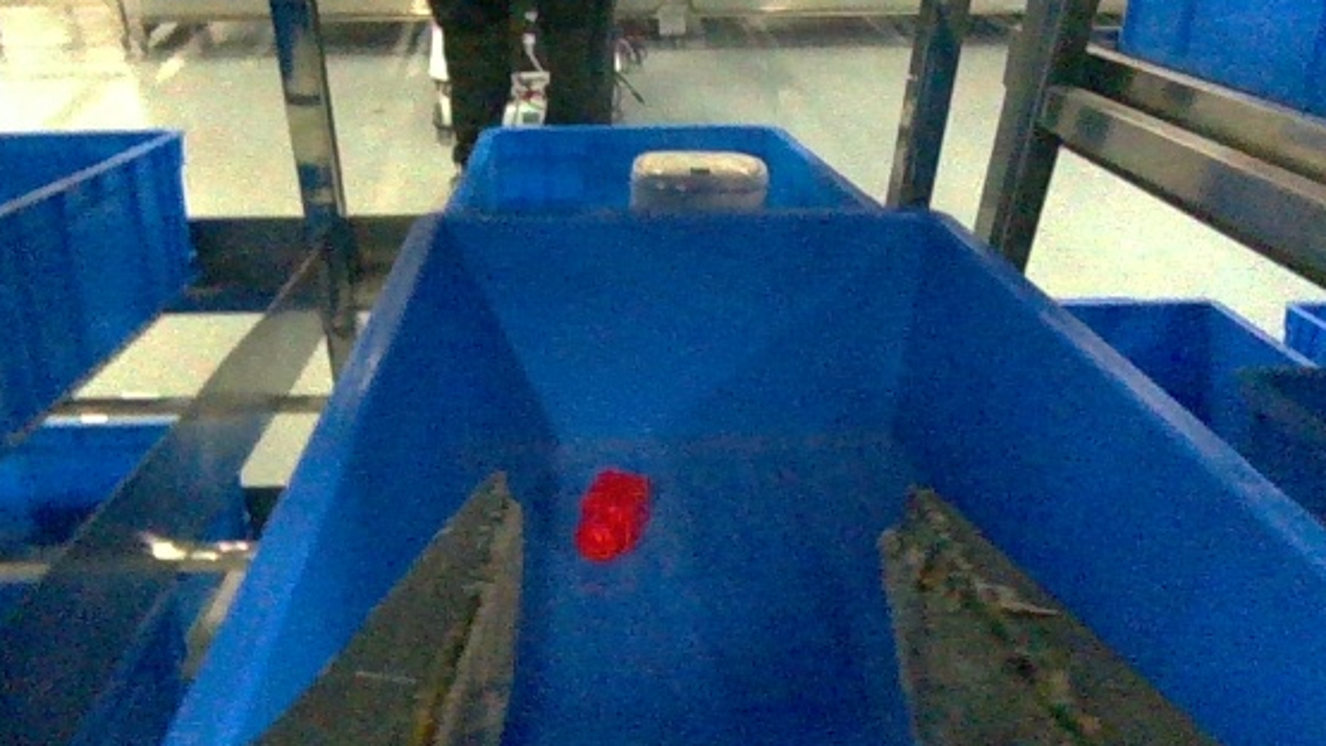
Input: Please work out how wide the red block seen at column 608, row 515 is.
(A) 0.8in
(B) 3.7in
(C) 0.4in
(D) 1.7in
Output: (D) 1.7in
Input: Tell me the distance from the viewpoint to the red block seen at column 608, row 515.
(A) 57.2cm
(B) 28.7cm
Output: (A) 57.2cm
